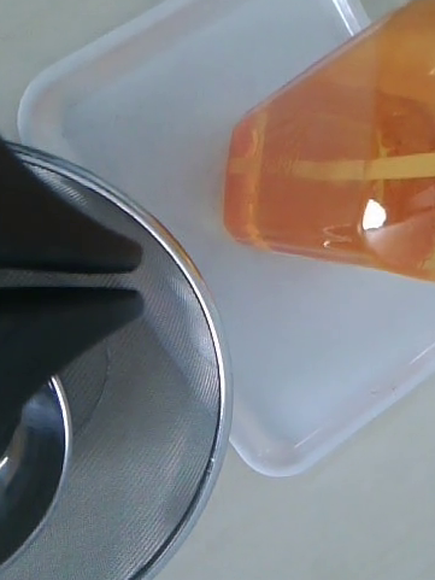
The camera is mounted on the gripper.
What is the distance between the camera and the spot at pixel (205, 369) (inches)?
11.3 in

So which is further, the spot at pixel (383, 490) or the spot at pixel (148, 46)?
the spot at pixel (383, 490)

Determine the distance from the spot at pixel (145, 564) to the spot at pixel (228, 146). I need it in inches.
8.6 in

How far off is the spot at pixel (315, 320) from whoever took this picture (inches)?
14.2 in

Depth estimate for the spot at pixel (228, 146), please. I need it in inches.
13.2 in

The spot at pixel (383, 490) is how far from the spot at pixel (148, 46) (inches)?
11.9 in

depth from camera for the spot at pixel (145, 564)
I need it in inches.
10.9 in

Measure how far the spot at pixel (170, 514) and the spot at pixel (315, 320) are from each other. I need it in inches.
5.6 in

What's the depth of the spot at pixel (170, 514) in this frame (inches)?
11.1 in

